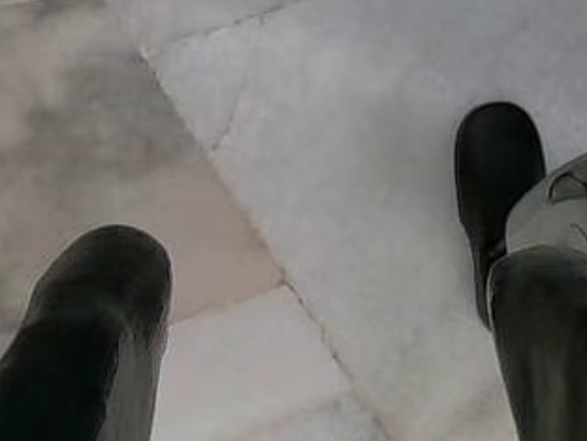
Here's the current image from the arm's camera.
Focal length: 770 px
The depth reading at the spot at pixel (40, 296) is 0.081 m.
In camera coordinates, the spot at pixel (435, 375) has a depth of 0.654 m.
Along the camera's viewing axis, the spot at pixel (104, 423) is 0.064 m out.
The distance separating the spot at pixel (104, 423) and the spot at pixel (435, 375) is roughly 0.617 m.
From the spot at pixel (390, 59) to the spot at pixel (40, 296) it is 0.571 m.
